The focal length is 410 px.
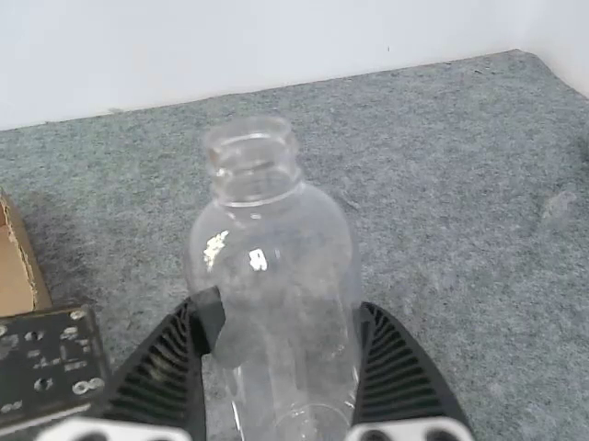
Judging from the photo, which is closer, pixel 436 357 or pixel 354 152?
pixel 436 357

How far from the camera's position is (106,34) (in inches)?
16.49

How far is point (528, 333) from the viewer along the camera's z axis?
0.278 meters

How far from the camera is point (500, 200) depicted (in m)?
0.370

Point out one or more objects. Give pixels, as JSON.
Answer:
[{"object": "upright uncapped bottle", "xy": [277, 275]}]

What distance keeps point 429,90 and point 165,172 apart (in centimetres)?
32.7

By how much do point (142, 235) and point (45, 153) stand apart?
17.0cm

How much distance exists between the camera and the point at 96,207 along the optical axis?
363 mm

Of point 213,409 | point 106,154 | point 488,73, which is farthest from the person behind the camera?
point 488,73

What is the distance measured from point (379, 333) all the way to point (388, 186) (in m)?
0.283

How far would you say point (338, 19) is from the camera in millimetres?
483

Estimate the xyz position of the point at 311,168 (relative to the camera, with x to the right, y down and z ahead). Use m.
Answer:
(0.008, -0.051, 0.401)

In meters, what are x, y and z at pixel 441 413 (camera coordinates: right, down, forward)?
(0.027, 0.038, 0.081)

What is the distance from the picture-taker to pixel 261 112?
473 mm

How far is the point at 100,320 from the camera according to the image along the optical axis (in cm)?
28.4

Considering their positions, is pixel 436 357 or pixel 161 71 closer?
pixel 436 357

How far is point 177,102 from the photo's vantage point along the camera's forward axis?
48.7cm

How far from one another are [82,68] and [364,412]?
0.468 metres
